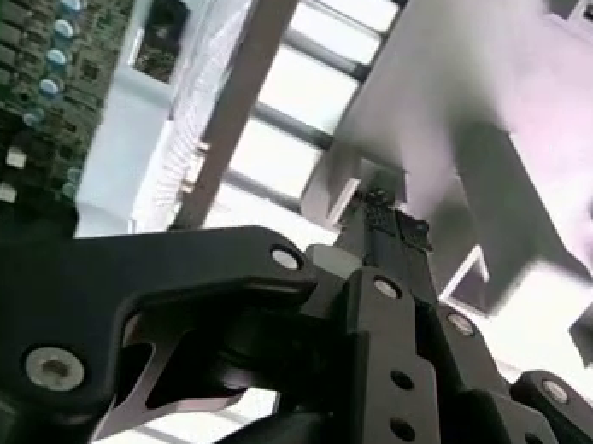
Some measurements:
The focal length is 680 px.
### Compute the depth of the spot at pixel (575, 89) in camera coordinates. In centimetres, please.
32.6 centimetres.

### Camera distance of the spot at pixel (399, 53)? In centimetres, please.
32.7 centimetres.

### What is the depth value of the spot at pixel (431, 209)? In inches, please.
14.2 inches.

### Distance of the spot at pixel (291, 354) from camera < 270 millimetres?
Yes.

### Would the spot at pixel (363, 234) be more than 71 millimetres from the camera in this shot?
Yes.

